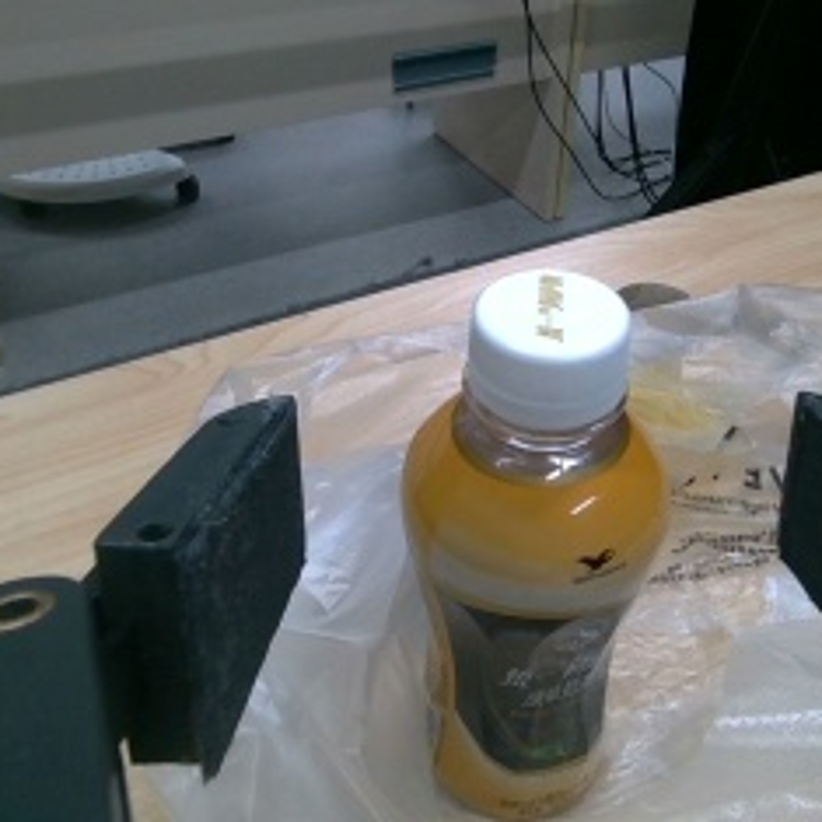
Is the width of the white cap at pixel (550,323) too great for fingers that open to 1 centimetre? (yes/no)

Yes

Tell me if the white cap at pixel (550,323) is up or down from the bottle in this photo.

Up

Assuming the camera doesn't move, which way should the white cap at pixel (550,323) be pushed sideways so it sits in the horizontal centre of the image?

Left

